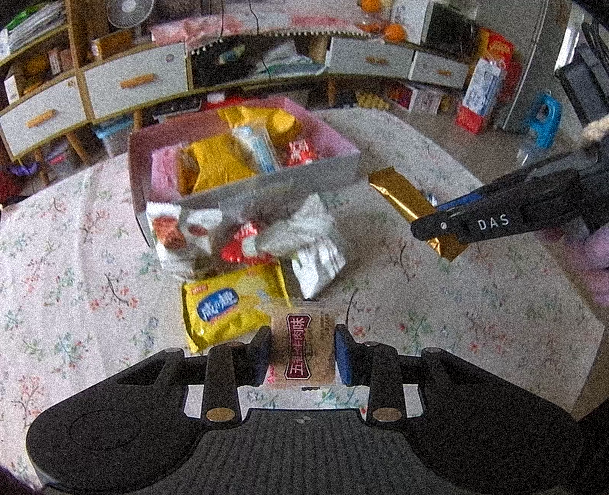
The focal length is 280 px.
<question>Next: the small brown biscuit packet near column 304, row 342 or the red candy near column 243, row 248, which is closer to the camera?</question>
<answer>small brown biscuit packet</answer>
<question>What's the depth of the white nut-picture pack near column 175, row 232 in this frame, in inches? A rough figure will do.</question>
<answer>8</answer>
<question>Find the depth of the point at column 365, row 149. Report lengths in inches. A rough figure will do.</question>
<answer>16</answer>
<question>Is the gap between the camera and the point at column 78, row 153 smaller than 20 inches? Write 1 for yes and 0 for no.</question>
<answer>0</answer>
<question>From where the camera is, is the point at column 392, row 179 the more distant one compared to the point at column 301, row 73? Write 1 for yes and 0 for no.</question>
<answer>0</answer>
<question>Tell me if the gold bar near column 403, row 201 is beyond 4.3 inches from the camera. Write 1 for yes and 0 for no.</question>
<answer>1</answer>
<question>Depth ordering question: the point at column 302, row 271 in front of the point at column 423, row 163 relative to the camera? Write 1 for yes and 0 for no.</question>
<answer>1</answer>
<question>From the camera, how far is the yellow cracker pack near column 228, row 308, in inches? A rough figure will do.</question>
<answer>8</answer>
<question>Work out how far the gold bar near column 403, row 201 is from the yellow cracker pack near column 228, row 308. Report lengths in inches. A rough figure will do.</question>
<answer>7</answer>
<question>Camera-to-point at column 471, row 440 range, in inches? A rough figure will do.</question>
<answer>2</answer>
